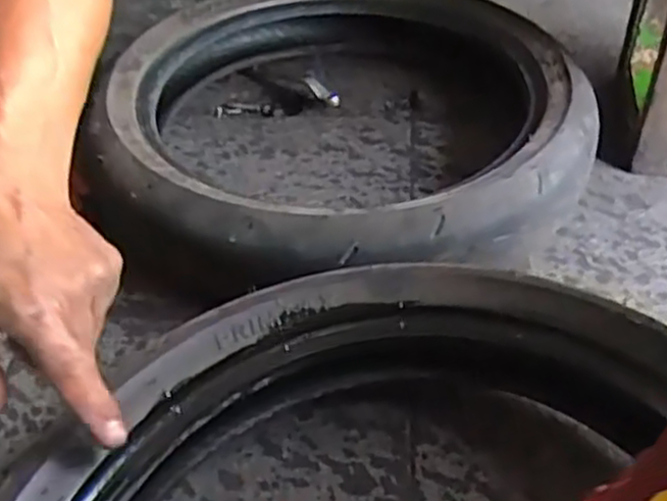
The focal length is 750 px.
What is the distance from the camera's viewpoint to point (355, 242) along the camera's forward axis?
0.530m

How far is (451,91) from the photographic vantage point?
80.7 centimetres

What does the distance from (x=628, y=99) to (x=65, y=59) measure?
581 mm

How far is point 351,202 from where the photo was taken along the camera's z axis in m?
0.696

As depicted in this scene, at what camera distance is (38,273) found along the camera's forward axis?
0.403 meters

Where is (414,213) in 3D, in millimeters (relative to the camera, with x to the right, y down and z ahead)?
(59, -27, 540)

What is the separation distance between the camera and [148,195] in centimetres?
56.8

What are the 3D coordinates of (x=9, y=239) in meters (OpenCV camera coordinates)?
(-0.173, -0.006, 0.414)

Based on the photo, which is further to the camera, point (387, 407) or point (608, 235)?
point (608, 235)

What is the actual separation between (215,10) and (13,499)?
565 millimetres

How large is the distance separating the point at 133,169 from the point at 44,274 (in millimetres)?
204

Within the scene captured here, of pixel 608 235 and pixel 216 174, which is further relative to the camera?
pixel 216 174

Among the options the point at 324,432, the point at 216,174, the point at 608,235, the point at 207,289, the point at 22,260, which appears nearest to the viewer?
the point at 22,260

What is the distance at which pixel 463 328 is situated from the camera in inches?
18.26

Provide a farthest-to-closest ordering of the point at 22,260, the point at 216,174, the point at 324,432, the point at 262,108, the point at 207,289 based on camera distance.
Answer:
the point at 262,108
the point at 216,174
the point at 207,289
the point at 324,432
the point at 22,260

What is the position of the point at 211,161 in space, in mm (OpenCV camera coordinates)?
(-121, -89, 758)

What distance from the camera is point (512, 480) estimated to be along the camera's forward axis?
0.478 meters

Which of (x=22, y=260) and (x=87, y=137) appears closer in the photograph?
(x=22, y=260)

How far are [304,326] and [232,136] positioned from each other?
377mm

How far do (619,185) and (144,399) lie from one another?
48.0cm

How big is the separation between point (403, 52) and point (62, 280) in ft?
1.755

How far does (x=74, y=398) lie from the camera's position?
38.9cm

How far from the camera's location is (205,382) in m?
0.447
